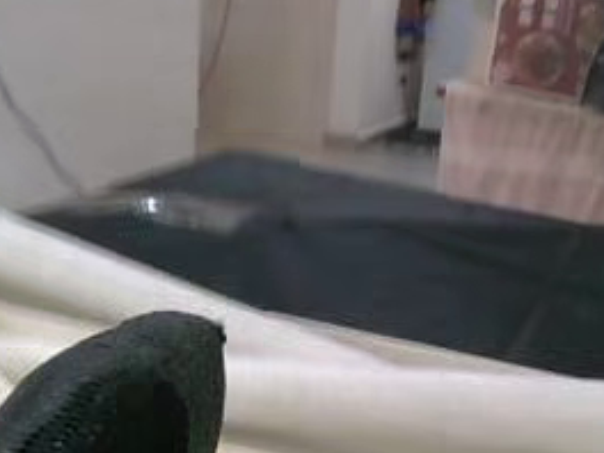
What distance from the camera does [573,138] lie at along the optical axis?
4.614ft

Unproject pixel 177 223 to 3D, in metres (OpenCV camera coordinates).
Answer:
(-0.086, -0.002, 0.685)

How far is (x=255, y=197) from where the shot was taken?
0.767 meters

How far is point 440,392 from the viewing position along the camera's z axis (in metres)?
0.364

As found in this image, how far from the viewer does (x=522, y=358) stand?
502 millimetres

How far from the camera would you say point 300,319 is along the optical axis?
53.0 centimetres

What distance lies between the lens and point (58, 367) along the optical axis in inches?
3.27

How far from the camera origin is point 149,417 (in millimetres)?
82

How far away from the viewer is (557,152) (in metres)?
1.422

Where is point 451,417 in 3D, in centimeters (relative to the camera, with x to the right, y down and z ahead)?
(5.8, 7.4, 35.5)

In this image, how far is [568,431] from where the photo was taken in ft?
1.119

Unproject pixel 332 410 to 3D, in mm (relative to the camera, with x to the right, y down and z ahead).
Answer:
(13, 72, 367)
